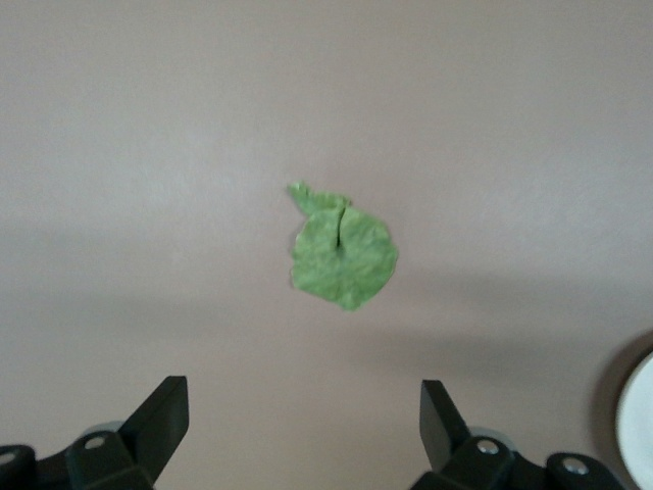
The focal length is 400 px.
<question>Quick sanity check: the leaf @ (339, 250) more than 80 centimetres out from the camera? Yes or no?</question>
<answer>No.</answer>
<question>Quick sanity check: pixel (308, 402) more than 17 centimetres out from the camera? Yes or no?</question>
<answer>Yes.</answer>
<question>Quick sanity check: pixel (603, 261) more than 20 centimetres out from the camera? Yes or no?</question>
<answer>Yes.</answer>
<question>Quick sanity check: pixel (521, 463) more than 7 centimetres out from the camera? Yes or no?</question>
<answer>Yes.</answer>
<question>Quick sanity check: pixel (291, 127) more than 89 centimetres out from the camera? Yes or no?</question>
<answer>No.</answer>
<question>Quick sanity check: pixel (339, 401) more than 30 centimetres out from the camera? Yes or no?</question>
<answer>Yes.</answer>
